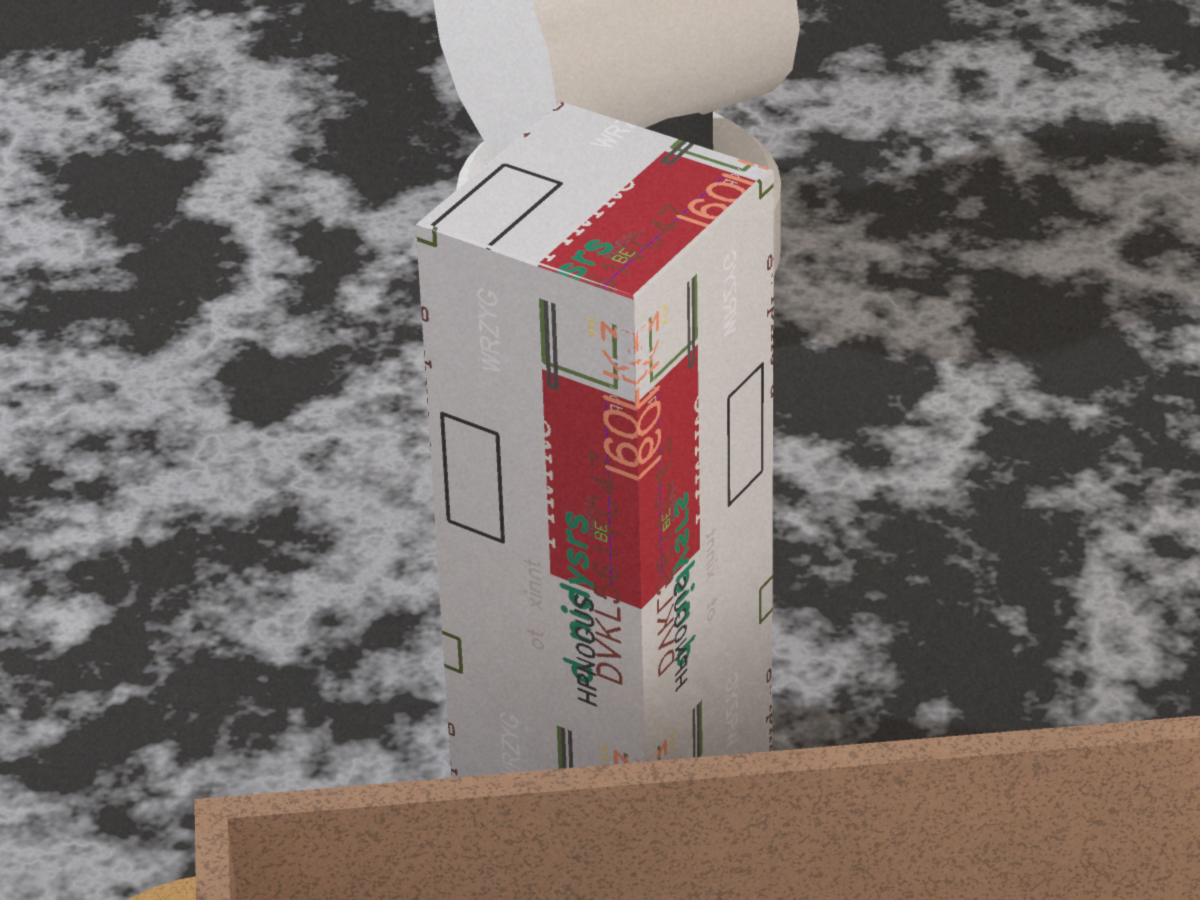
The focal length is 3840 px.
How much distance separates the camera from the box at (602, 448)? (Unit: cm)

About 101.0 cm.

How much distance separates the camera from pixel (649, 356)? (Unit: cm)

About 99.2 cm.

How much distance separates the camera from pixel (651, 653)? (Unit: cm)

About 105.0 cm.

